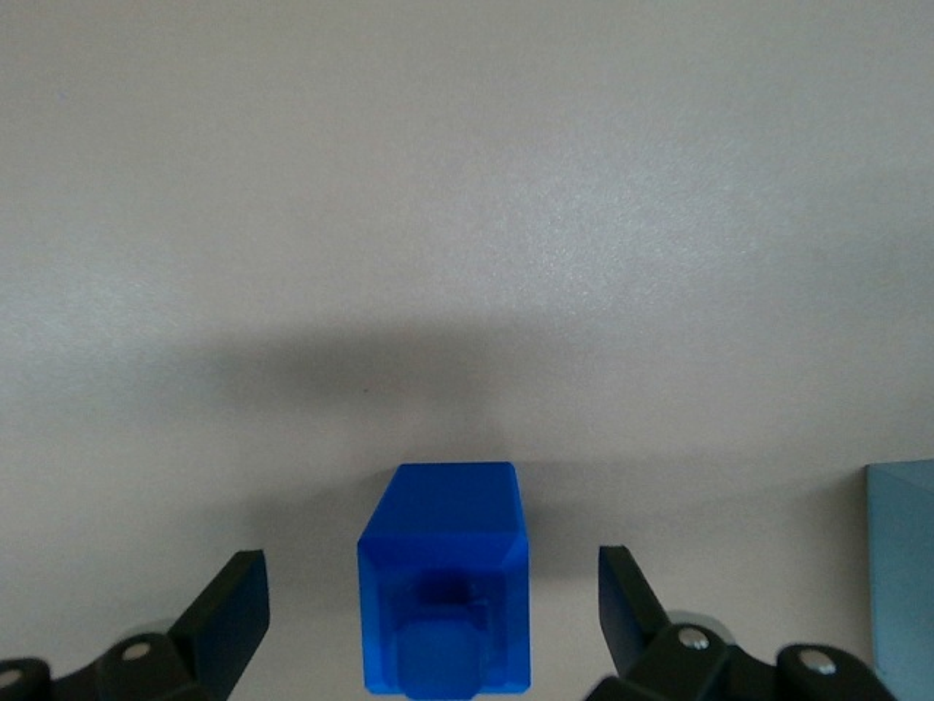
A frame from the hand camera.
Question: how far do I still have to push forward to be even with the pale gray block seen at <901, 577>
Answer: 3.6 cm

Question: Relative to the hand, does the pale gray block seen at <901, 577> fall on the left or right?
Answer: right

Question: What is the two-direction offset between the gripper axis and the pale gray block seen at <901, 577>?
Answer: right 15.8 cm, down 3.0 cm

